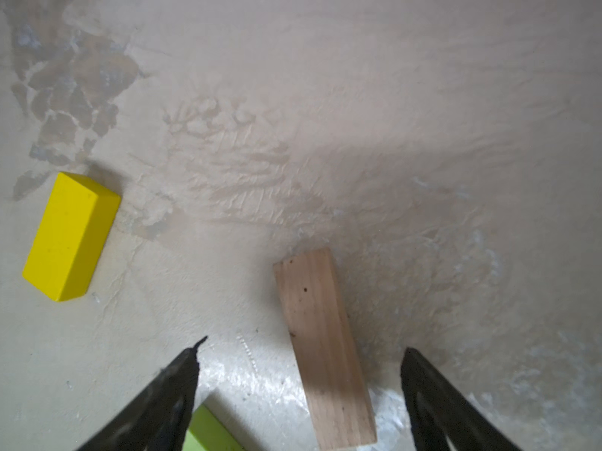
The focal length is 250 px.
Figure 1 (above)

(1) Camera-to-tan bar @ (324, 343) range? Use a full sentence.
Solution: The range from the camera to the tan bar @ (324, 343) is 105 mm.
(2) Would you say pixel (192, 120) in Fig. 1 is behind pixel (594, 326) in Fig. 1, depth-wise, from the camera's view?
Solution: yes
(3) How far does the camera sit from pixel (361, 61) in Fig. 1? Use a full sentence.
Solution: Along the camera's viewing axis, pixel (361, 61) in Fig. 1 is 118 mm out.
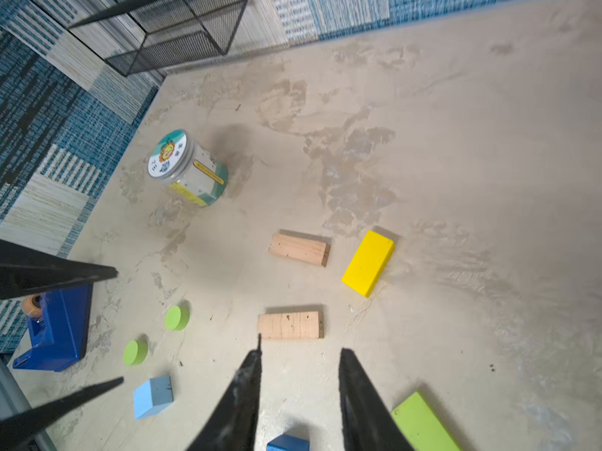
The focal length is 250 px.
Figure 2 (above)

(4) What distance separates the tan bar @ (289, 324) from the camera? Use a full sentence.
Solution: The estimated depth of the tan bar @ (289, 324) from the camera is 277 mm.
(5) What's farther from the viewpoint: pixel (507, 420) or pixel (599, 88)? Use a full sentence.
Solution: Looking at pixel (507, 420) and pixel (599, 88), the one further back is pixel (599, 88).
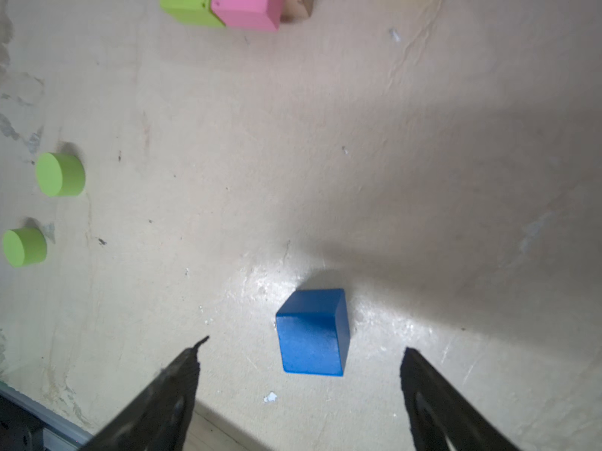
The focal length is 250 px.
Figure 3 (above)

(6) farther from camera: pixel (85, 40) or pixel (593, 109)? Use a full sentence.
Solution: As for pixel (85, 40) and pixel (593, 109), the farther away is pixel (85, 40).
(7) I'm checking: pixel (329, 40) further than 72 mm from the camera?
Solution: yes
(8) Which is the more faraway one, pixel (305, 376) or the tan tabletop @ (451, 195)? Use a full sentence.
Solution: For pixel (305, 376) versus the tan tabletop @ (451, 195), the deeper object is pixel (305, 376).
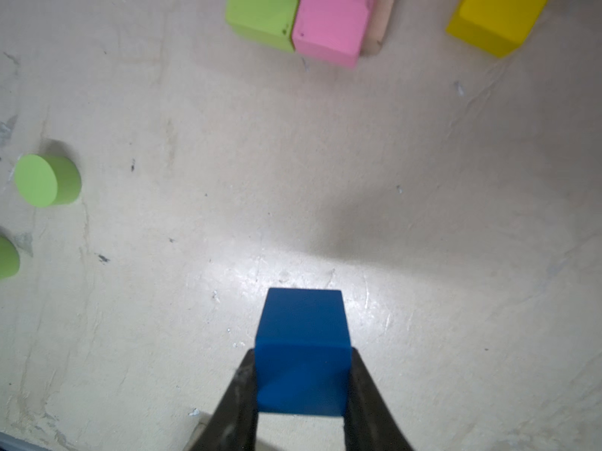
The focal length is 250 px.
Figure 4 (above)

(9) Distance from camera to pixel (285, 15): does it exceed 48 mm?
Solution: yes
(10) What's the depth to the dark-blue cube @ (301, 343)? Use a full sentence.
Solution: The distance from the camera to the dark-blue cube @ (301, 343) comes out to 78 mm.
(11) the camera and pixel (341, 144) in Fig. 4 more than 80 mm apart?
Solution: yes
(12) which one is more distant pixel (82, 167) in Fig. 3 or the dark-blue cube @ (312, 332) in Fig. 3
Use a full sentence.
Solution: Comparing how far pixel (82, 167) in Fig. 3 and the dark-blue cube @ (312, 332) in Fig. 3 are from the camera, the farther is pixel (82, 167) in Fig. 3.
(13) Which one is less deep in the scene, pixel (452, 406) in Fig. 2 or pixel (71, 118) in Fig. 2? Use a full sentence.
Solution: For pixel (452, 406) in Fig. 2 versus pixel (71, 118) in Fig. 2, closer to the camera is pixel (452, 406) in Fig. 2.
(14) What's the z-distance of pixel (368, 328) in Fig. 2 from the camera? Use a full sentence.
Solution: Seen from the camera, pixel (368, 328) in Fig. 2 lies at a depth of 256 mm.
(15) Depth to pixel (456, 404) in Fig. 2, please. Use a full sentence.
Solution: Pixel (456, 404) in Fig. 2 is at a depth of 209 mm.
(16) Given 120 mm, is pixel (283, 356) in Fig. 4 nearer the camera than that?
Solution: yes
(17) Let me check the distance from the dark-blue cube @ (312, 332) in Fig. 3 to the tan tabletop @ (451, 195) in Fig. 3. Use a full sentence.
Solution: The dark-blue cube @ (312, 332) in Fig. 3 and the tan tabletop @ (451, 195) in Fig. 3 are 89 mm apart.
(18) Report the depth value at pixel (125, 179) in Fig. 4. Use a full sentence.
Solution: Along the camera's viewing axis, pixel (125, 179) in Fig. 4 is 161 mm out.
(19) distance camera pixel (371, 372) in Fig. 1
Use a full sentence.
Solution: Pixel (371, 372) in Fig. 1 has a depth from the camera of 116 mm.
